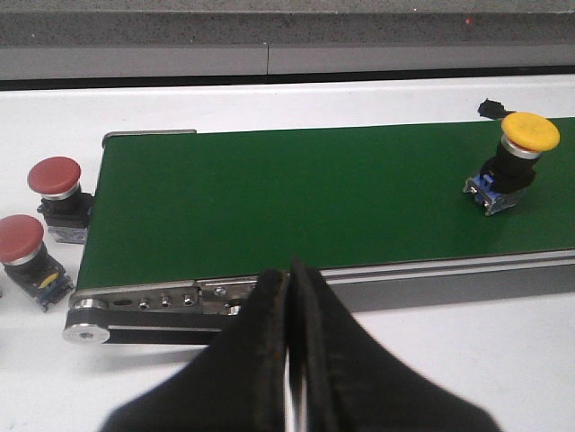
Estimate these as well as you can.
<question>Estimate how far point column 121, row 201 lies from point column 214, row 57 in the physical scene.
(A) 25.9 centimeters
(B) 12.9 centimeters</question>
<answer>A</answer>
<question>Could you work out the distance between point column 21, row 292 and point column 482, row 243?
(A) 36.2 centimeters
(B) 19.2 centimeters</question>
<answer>A</answer>
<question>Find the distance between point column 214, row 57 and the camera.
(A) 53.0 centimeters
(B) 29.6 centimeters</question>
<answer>A</answer>
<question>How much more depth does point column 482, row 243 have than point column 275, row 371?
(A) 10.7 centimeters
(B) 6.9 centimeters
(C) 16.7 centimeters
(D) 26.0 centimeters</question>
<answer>D</answer>
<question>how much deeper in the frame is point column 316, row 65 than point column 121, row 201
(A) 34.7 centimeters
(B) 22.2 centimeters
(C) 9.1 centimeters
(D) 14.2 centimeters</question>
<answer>B</answer>
